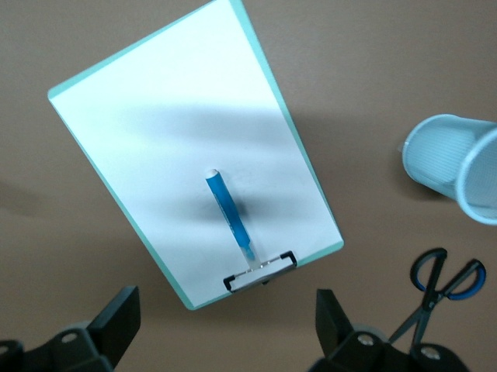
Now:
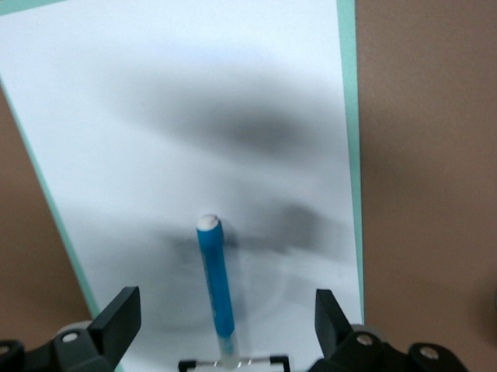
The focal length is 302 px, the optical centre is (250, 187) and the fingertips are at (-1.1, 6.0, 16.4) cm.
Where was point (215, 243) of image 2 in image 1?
[219, 184]
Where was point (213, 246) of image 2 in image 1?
[218, 186]
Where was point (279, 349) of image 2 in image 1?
[284, 247]
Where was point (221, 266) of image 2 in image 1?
[228, 198]
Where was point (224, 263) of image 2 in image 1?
[229, 196]
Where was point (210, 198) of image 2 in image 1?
[208, 160]
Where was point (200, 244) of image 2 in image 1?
[210, 188]
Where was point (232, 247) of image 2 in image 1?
[231, 186]
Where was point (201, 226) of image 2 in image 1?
[207, 176]
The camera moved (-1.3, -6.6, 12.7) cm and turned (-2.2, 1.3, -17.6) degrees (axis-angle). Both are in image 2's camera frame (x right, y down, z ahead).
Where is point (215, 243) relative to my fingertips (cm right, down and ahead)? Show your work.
Same point in image 1: (219, 184)
Lens distortion: small
With the camera's turn undone = (219, 184) rotated by (2.2, -1.3, 17.6) degrees = (216, 162)
Shift in y = 162 - 243 = -81 px
Pixels from centre = 162 - 187 = -25 px
Depth = (focal length · move down - pixels from centre · move ahead) / shift = (302 · (-6.6) - (-25) · 12.7) / (-81) = (-1993.2 - (-317.5)) / (-81) = -1675.7 / (-81) = 20.7 cm
Right of the camera = (x - centre x) · depth / focal length = (215 - 250) · 20.7 / 302 = -2.4 cm
Down from the camera = (y - centre y) · depth / focal length = (243 - 187) · 20.7 / 302 = 3.8 cm
From the fingertips = (right, down, depth) - fingertips = (-2.4, 3.8, 20.7) - (-1.1, 6.0, 16.4) = (-1.3, -2.2, 4.3) cm
Between the fingers? no
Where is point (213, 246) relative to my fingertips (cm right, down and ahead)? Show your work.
Same point in image 1: (218, 186)
Lens distortion: small
With the camera's turn undone = (218, 186) rotated by (2.2, -1.3, 17.6) degrees = (215, 164)
Shift in y = 164 - 246 = -82 px
Pixels from centre = 164 - 187 = -23 px
Depth = (focal length · move down - pixels from centre · move ahead) / shift = (302 · (-6.6) - (-23) · 12.7) / (-82) = (-1993.2 - (-292.1)) / (-82) = -1701.1 / (-82) = 20.7 cm
Right of the camera = (x - centre x) · depth / focal length = (213 - 250) · 20.7 / 302 = -2.5 cm
Down from the camera = (y - centre y) · depth / focal length = (246 - 187) · 20.7 / 302 = 4.0 cm
From the fingertips = (right, down, depth) - fingertips = (-2.5, 4.0, 20.7) - (-1.1, 6.0, 16.4) = (-1.4, -2.0, 4.3) cm
Between the fingers? no
